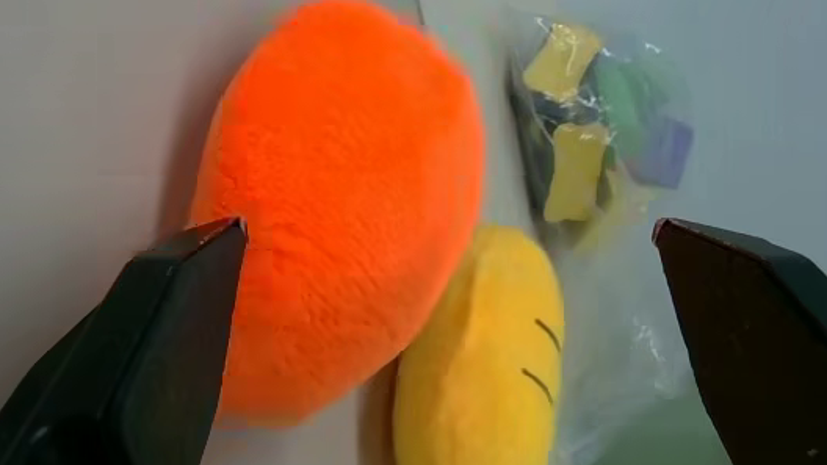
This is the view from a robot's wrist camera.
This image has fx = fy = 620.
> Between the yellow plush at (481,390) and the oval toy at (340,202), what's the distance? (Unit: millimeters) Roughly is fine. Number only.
89
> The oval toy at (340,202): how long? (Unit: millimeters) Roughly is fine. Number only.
94
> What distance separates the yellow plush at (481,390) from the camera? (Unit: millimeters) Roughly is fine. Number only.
181
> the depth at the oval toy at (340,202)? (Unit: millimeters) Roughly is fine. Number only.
121
